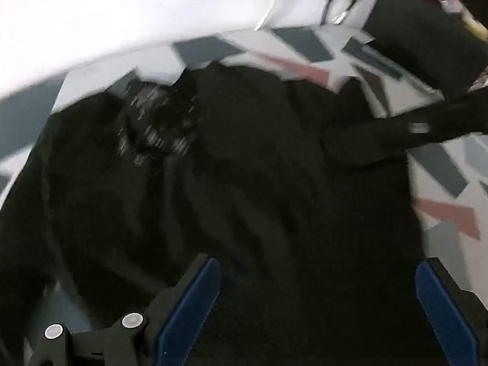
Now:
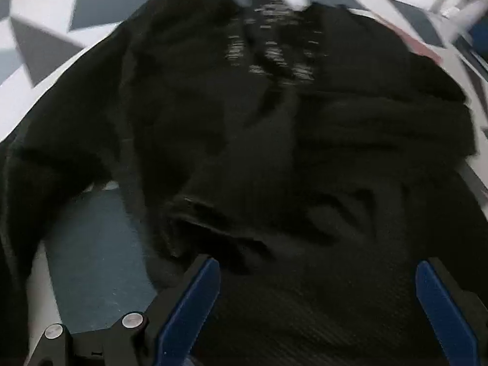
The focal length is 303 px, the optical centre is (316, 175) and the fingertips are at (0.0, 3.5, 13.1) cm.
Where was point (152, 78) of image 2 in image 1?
[66, 193]
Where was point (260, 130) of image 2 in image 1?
[155, 212]
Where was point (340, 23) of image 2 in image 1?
[213, 81]
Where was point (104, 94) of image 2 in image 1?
[34, 216]
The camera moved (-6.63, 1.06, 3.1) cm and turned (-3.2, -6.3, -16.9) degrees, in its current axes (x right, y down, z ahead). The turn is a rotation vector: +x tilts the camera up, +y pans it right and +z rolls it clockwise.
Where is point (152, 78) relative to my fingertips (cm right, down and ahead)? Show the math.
Same point in image 1: (66, 193)
Lens distortion: too large to triangulate
Estimated depth ~ 16.1 cm
Right of the camera ~ -10.2 cm
Down from the camera ~ -6.0 cm
From the fingertips = (right, down, depth) - fingertips = (-10.2, -6.0, 16.1) - (0.0, 3.5, 13.1) = (-10.2, -9.5, 3.0) cm
If I closed now, would that point be between the fingertips? no
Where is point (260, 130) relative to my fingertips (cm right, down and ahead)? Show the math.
Same point in image 1: (155, 212)
Lens distortion: too large to triangulate
Estimated depth ~ 18.0 cm
Right of the camera = (x - centre x) * depth / focal length = (260 - 316) * 18.0 / 303 = -3.3 cm
Down from the camera = (y - centre y) * depth / focal length = (130 - 175) * 18.0 / 303 = -2.7 cm
From the fingertips = (right, down, depth) - fingertips = (-3.3, -2.7, 18.0) - (0.0, 3.5, 13.1) = (-3.3, -6.2, 4.9) cm
If I closed now, would that point be between the fingertips? no
